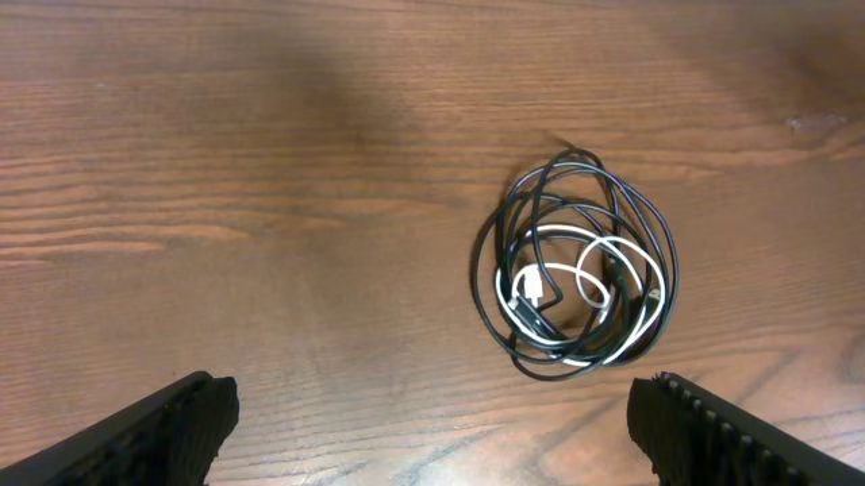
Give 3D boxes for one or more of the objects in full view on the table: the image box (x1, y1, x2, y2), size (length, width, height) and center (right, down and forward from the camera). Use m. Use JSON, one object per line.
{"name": "black cable", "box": [470, 146, 680, 381], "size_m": [0.195, 0.175, 0.030], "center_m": [0.128, 0.019, 0.371]}

